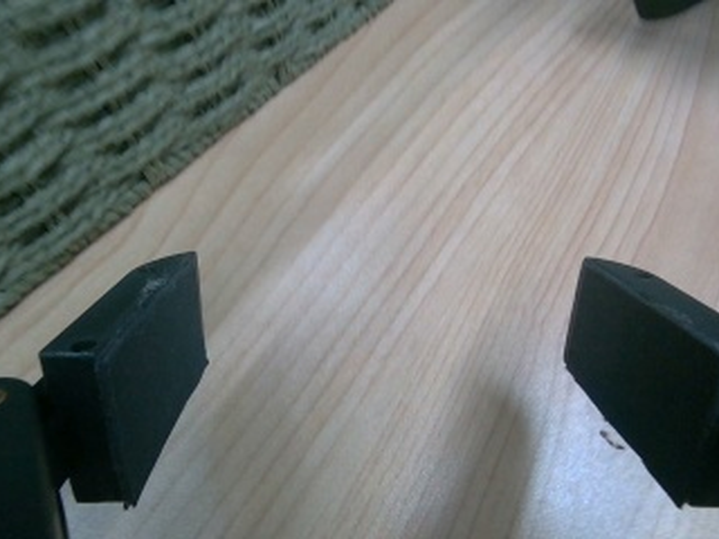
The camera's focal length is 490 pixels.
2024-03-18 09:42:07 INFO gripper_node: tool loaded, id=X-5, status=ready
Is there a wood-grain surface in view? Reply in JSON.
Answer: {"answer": "yes"}
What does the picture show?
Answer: A close view of a light wood-grain surface between two black gripper fingers, with a green woven item at the upper left.
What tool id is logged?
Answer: The logged tool id is X-5.
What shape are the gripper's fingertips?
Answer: Blocky, with flat faces
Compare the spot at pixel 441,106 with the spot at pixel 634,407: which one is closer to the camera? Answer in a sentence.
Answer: The spot at pixel 634,407 sits closer.
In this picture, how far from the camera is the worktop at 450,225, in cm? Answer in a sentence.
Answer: It's roughly 13.8 centimeters from the lens.
